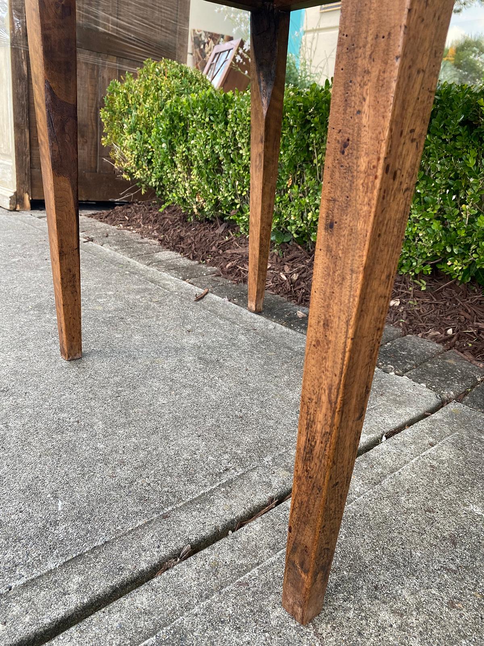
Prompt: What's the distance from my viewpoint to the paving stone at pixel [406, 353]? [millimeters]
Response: 1166 millimeters

